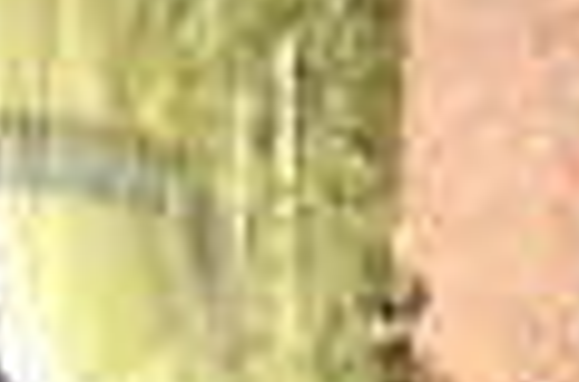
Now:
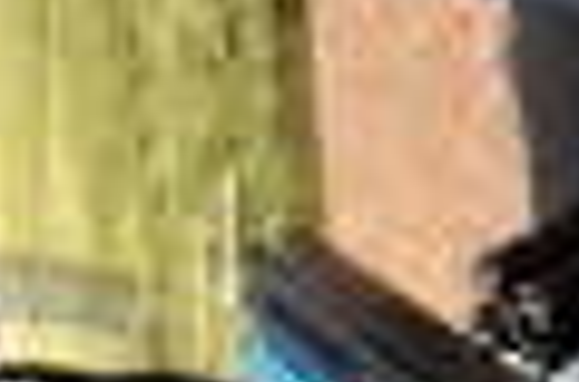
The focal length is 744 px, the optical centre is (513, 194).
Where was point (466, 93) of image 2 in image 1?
out of view
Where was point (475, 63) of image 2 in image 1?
out of view
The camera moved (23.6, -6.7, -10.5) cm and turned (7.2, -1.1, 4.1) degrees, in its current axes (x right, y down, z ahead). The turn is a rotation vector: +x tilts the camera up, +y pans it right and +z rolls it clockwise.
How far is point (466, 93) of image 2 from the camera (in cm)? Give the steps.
Match in image 1: out of view, so can't triangulate
Estimated depth: about 133.6 cm
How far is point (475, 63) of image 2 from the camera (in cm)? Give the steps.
Match in image 1: out of view, so can't triangulate
Estimated depth: about 129.6 cm
